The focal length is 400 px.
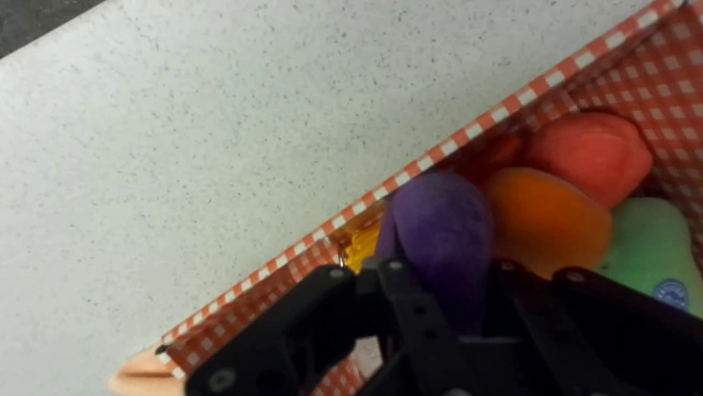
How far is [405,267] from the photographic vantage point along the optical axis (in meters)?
0.13

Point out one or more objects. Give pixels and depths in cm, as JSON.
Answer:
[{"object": "green toy", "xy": [654, 242], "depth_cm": 19.9}, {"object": "red toy", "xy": [590, 157], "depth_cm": 18.5}, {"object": "orange toy", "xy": [550, 220], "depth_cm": 16.9}]

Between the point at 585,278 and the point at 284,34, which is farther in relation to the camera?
the point at 284,34

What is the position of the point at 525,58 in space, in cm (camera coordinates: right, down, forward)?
(9.6, -7.9, 22.4)

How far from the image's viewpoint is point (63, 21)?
235mm

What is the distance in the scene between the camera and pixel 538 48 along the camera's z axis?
8.74 inches

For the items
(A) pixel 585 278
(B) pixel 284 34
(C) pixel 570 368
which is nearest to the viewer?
(C) pixel 570 368

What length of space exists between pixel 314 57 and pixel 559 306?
185 mm

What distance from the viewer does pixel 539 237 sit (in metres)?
0.17

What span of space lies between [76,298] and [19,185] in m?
0.10

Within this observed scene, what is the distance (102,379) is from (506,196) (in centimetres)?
36.4

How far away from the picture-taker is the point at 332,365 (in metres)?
0.12

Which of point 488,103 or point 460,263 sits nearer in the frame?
point 460,263

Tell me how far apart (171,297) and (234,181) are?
0.11m

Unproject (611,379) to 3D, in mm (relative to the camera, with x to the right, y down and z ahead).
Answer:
(48, 33, 74)

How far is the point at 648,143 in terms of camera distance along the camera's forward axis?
195 millimetres

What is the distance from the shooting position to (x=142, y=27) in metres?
0.23

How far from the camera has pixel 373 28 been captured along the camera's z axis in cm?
22.4
